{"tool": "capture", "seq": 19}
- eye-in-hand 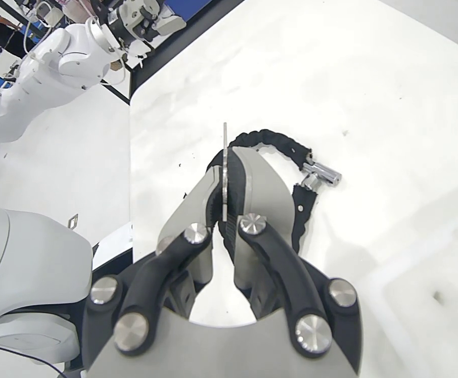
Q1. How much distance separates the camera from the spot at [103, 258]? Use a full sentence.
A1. The picture puts the spot at [103, 258] at a depth of 0.89 metres.

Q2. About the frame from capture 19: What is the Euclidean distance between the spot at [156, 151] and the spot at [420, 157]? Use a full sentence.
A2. Taking depth into account, the spot at [156, 151] and the spot at [420, 157] are 0.48 metres apart.

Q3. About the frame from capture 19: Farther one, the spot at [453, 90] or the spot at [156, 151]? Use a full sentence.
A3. Depth comparison of the spot at [453, 90] and the spot at [156, 151]: the farther is the spot at [156, 151].

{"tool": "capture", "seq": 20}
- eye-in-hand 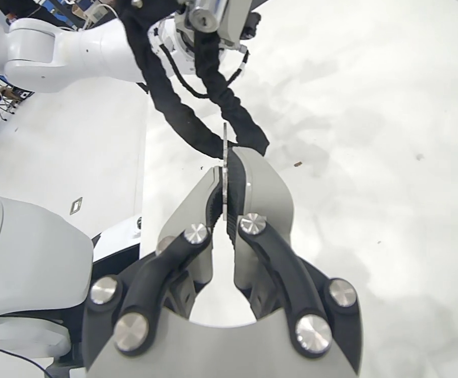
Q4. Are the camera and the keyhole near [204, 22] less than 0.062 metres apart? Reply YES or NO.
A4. NO

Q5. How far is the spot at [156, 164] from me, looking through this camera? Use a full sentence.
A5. From the lens, the spot at [156, 164] is about 0.48 metres away.

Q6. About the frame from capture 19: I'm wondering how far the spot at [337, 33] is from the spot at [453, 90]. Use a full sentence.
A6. Going straight from the spot at [453, 90] to the spot at [337, 33] covers 0.22 metres.

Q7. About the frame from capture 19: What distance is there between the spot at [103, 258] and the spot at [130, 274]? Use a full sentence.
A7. A string stretched from the spot at [103, 258] to the spot at [130, 274] would measure 0.95 metres.

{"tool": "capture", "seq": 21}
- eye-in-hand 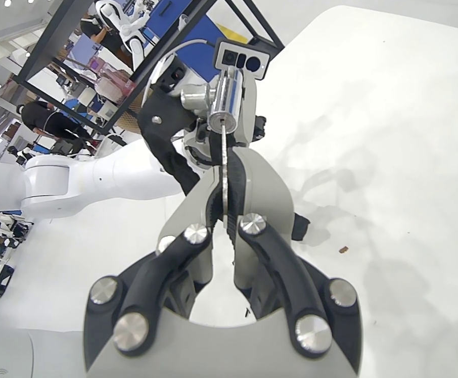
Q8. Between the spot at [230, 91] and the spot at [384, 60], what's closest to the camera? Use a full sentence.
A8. Weighing the spot at [230, 91] against the spot at [384, 60] for camera distance, the nearer is the spot at [230, 91].

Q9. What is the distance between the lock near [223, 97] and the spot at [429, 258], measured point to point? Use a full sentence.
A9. The lock near [223, 97] and the spot at [429, 258] sit about 0.24 metres from each other.

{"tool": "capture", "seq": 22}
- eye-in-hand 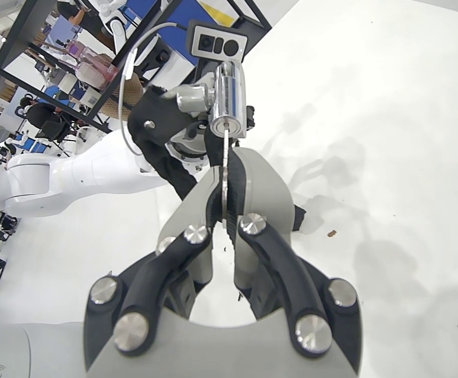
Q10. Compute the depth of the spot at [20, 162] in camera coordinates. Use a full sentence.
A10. The depth of the spot at [20, 162] is 0.39 metres.

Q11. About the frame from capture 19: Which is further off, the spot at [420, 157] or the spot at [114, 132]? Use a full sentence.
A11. Out of the spot at [420, 157] and the spot at [114, 132], the one further from the camera is the spot at [114, 132].

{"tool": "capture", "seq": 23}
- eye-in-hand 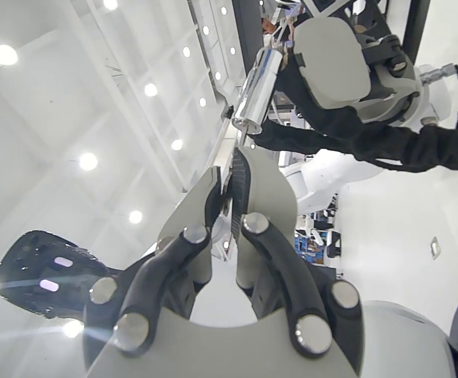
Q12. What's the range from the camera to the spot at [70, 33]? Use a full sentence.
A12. Looking through the camera, the spot at [70, 33] is about 2.41 metres away.

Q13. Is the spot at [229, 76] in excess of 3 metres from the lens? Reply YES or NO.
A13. YES

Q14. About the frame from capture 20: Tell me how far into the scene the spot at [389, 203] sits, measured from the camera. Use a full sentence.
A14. The distance from the camera to the spot at [389, 203] comes out to 0.25 metres.

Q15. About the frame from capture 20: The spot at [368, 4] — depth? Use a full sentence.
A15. The distance from the camera to the spot at [368, 4] is 0.37 metres.

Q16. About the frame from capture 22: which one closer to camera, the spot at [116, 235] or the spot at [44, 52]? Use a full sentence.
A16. Between the spot at [116, 235] and the spot at [44, 52], the lens is nearest to the spot at [44, 52].

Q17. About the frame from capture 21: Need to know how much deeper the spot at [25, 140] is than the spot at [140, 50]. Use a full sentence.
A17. The depth of the spot at [25, 140] minus the depth of the spot at [140, 50] comes out to 1.82 metres.

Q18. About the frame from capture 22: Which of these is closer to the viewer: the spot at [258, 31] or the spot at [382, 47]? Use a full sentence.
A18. Out of the spot at [258, 31] and the spot at [382, 47], closest to the camera is the spot at [382, 47].

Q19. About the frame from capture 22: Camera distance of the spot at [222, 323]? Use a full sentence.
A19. Along the camera's viewing axis, the spot at [222, 323] is 0.34 metres out.

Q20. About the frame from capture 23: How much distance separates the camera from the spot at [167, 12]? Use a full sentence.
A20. In camera coordinates, the spot at [167, 12] has a depth of 3.72 metres.

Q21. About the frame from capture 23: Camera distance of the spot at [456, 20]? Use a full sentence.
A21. The distance from the camera to the spot at [456, 20] is 0.28 metres.

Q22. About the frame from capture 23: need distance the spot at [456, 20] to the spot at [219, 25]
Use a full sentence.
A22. The direct distance between the spot at [456, 20] and the spot at [219, 25] works out to 6.01 metres.

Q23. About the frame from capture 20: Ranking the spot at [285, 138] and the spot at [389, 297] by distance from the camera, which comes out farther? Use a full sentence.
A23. Of the spot at [285, 138] and the spot at [389, 297], the one sitting further away is the spot at [285, 138].

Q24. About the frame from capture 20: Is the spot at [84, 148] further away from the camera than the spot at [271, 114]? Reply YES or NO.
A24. YES

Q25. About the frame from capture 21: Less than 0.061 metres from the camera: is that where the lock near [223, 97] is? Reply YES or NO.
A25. NO

